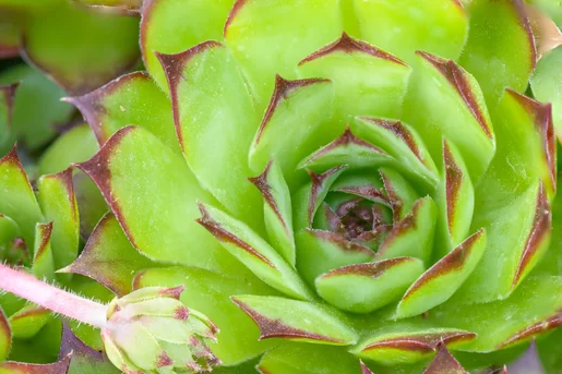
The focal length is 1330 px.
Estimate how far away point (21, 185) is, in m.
0.19
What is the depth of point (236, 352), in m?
0.18
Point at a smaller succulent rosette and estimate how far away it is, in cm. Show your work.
Location: (158, 336)
Opposite edges: (107, 317), (218, 360)
Size in pixels = √((218 − 107)² + (360 − 317)²) = 119 px
Actual size ≈ 1.4 cm
Distance = focal length × actual size ÷ size in pixels = 1330 × 1.4 ÷ 119 = 15.6 cm
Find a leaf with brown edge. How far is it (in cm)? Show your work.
Location: (216, 127)
Opposite edges: (192, 48), (255, 229)
Size in pixels = √((255 − 192)² + (229 − 48)²) = 192 px
Actual size ≈ 2.6 cm
Distance = focal length × actual size ÷ size in pixels = 1330 × 2.6 ÷ 192 = 18.0 cm
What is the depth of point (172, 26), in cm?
18.5
